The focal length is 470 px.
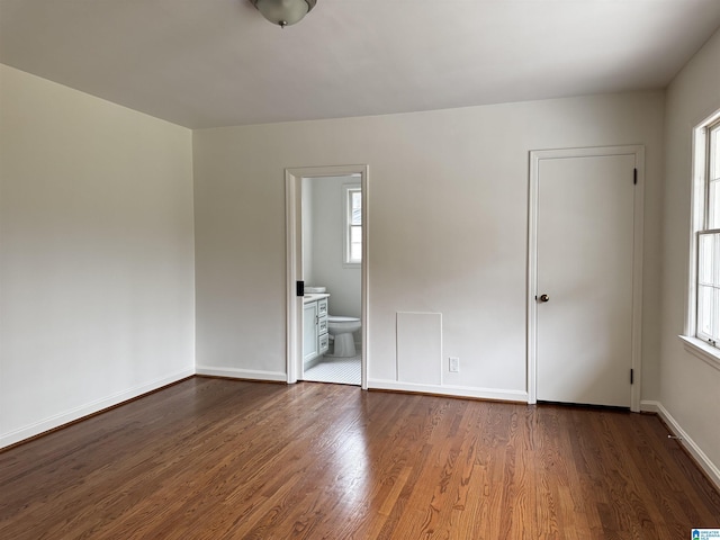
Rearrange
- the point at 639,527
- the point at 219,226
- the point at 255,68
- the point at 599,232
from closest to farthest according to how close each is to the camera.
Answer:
1. the point at 639,527
2. the point at 255,68
3. the point at 599,232
4. the point at 219,226

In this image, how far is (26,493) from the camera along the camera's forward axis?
252 cm

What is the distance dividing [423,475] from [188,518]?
4.15 feet

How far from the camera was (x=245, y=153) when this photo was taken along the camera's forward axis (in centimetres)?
465

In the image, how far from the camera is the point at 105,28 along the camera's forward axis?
2551mm

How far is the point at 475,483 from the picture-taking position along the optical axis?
260 centimetres

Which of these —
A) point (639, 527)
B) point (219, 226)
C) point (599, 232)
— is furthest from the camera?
point (219, 226)

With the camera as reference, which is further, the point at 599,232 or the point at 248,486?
the point at 599,232

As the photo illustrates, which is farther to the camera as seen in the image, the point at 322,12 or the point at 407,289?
the point at 407,289

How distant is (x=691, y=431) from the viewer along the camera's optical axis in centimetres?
293

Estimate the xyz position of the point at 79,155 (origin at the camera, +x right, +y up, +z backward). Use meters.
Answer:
(-2.13, 0.87, -3.57)

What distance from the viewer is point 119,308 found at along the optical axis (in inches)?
156

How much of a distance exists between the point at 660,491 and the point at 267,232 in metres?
3.63

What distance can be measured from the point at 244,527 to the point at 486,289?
263 cm

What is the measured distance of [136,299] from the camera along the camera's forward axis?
4.15 metres

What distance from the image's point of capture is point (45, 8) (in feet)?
7.67

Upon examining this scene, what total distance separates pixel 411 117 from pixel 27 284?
10.6 feet

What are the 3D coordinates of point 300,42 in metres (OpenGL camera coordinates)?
(-0.34, 1.32, -2.73)

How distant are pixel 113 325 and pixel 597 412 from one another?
3990 millimetres

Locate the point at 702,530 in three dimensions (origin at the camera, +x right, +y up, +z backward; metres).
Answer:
(1.56, -1.19, -2.14)

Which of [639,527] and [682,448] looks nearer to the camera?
[639,527]

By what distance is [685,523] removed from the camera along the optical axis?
220 cm

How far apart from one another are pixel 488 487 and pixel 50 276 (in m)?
3.23
